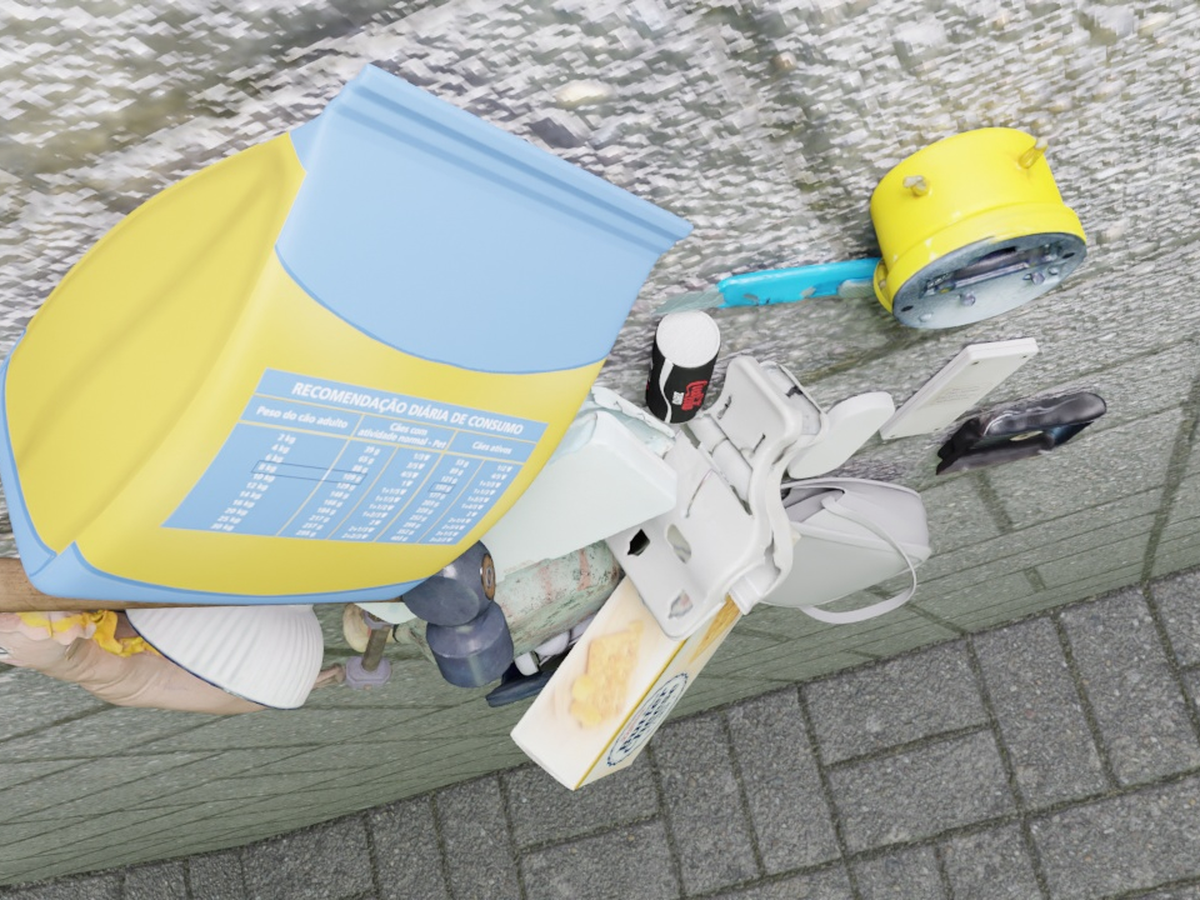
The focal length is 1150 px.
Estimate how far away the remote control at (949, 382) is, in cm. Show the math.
Edges: (890, 440), (1013, 339)
True span across the view ≈ 10.6 cm
Apparent span = √((1013 − 890)² + (440 − 339)²) = 159 px
Depth = focal length × true span / apparent span = 1150 × 10.6 / 159 = 76.7 cm
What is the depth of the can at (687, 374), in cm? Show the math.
Edges: (695, 310), (666, 422)
True span across the view ≈ 5.8 cm
Apparent span = √((695 − 666)² + (422 − 310)²) = 116 px
Depth = focal length × true span / apparent span = 1150 × 5.8 / 116 = 57.5 cm
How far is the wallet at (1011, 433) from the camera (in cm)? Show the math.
Edges: (938, 451), (1107, 409)
True span across the view ≈ 13.5 cm
Apparent span = √((1107 − 938)² + (451 − 409)²) = 174 px
Depth = focal length × true span / apparent span = 1150 × 13.5 / 174 = 89.2 cm
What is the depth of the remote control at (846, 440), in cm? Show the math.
Edges: (792, 478), (882, 391)
True span across the view ≈ 8.7 cm
Apparent span = √((882 − 792)² + (478 − 391)²) = 125 px
Depth = focal length × true span / apparent span = 1150 × 8.7 / 125 = 80.0 cm
